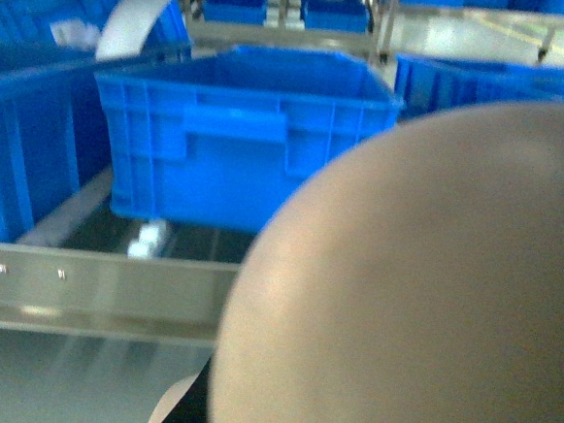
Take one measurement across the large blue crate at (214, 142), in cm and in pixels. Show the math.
Real span ≈ 30.5 cm
Endpoints: (112, 155), (394, 122)
Span in pixels = √((394 - 112)² + (155 - 122)²) = 284 px
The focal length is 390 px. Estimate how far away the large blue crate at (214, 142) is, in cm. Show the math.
Depth = focal length · real span / span in pixels = 390 · 30.5 / 284 = 41.9 cm
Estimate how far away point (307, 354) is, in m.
0.066
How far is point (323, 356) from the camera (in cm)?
6.3
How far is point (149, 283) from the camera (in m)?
0.382
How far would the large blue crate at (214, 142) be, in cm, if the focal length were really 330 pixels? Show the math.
Depth = focal length · real span / span in pixels = 330 · 30.5 / 284 = 35.4 cm
